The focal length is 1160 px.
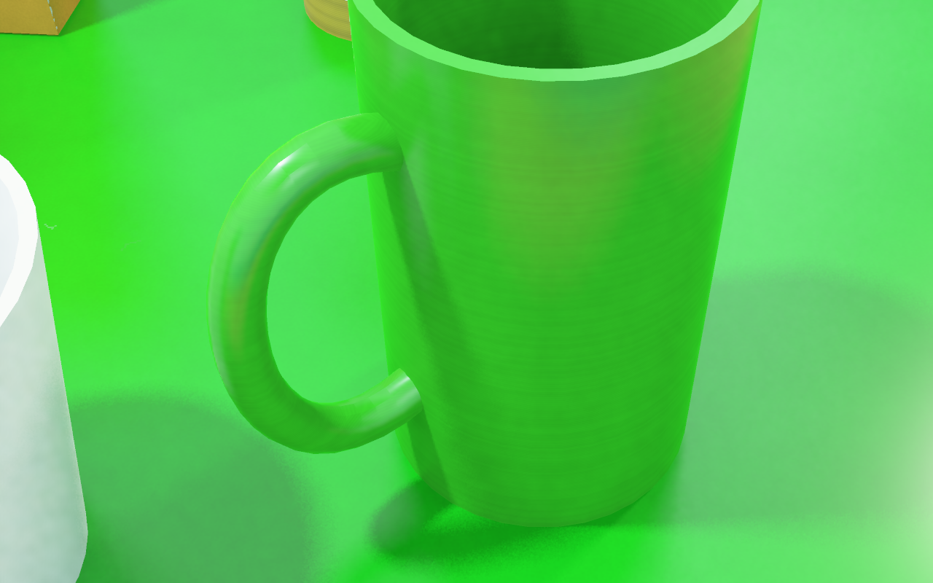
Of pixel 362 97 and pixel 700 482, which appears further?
pixel 700 482

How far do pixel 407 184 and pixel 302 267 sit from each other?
0.117 meters

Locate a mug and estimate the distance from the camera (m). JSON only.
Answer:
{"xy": [511, 243], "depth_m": 0.189}

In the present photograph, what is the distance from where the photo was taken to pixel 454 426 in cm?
23.1

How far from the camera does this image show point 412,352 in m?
0.226

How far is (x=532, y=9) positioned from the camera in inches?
9.09

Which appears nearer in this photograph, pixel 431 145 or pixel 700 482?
pixel 431 145

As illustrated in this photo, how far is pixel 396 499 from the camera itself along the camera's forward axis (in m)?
0.252

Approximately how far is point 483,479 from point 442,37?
0.293ft

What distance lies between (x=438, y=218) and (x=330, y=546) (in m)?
0.087

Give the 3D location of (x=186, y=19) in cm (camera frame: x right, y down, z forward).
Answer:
(-9.4, -9.1, 38.8)

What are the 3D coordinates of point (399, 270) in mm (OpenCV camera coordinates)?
(-12, -4, 212)

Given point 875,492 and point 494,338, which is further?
point 875,492

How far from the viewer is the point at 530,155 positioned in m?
0.175

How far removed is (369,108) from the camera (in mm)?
192

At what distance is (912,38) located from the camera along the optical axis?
1.217 ft

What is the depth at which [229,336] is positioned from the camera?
192mm

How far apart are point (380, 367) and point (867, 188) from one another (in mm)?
145
